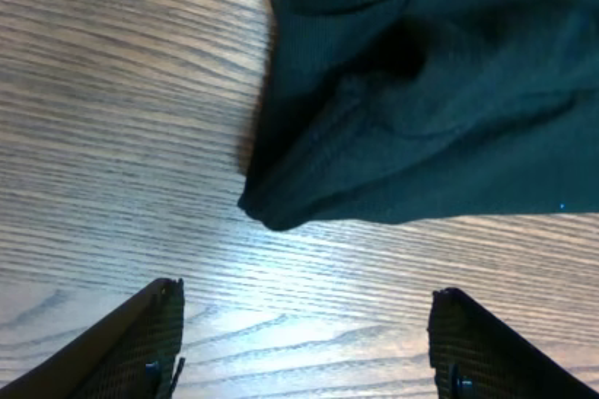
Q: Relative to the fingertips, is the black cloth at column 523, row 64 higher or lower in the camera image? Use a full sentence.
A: The black cloth at column 523, row 64 is higher in the camera image.
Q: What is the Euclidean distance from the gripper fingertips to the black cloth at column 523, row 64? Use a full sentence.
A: Right now, the black cloth at column 523, row 64 is 119 millimeters from the gripper tips.
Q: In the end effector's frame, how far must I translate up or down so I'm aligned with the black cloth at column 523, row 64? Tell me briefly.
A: Move 23 millimeters up.
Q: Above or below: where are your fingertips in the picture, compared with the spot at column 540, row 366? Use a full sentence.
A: In the picture, the fingertips are above the spot at column 540, row 366.
